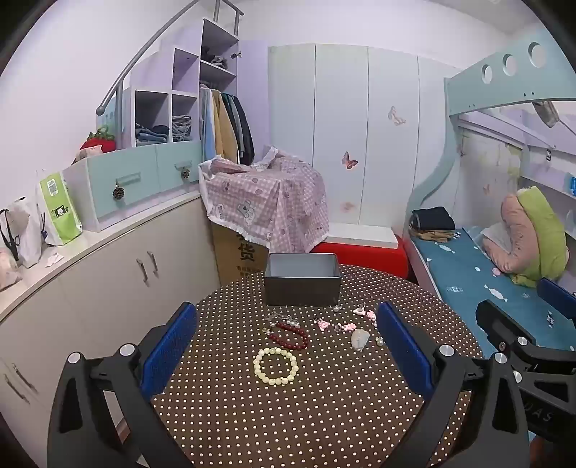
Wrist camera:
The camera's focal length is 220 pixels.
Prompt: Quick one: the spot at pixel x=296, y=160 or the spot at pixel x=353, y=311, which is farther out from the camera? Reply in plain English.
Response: The spot at pixel x=296, y=160 is more distant.

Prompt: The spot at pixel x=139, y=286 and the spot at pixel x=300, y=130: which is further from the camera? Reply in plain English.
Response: The spot at pixel x=300, y=130, by depth.

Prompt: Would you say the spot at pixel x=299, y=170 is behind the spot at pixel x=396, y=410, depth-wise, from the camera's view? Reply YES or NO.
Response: YES

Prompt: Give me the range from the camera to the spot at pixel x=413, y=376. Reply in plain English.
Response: It's about 6.3 cm away.

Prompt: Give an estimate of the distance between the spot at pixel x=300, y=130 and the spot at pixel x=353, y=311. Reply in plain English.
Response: roughly 150.4 cm

